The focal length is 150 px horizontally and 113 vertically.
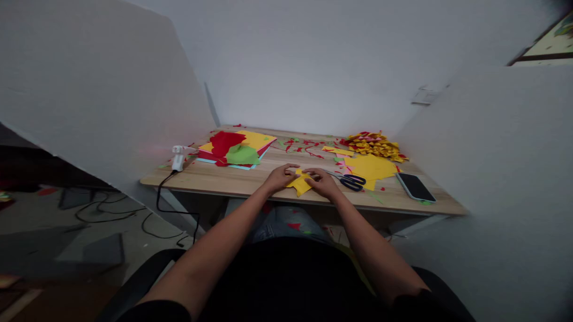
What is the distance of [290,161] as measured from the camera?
591mm

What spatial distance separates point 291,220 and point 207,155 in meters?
0.435

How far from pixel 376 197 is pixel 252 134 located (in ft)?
2.132

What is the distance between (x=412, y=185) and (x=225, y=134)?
73.3cm

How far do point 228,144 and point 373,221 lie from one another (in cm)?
83.5

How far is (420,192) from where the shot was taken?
0.485 meters

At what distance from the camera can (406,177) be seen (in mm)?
557

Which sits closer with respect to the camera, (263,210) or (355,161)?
(263,210)

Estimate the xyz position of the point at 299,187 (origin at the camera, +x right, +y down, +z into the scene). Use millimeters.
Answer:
(41, 109, 449)

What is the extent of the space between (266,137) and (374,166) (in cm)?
53.0

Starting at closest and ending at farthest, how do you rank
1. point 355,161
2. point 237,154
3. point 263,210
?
point 263,210, point 237,154, point 355,161

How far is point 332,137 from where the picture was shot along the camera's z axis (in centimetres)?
86.4

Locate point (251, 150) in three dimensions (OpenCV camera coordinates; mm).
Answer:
(-145, -62, 615)

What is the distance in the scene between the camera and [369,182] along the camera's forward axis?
1.699ft

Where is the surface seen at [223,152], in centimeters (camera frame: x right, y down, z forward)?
(-23.9, -4.5, 55.5)

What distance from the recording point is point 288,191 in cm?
44.2

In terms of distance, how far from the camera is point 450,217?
0.485 metres

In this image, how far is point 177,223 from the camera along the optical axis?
64.0 cm

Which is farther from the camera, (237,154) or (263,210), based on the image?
(237,154)

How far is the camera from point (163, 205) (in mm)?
528

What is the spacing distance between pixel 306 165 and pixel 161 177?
18.56 inches

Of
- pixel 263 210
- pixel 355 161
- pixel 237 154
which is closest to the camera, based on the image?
pixel 263 210
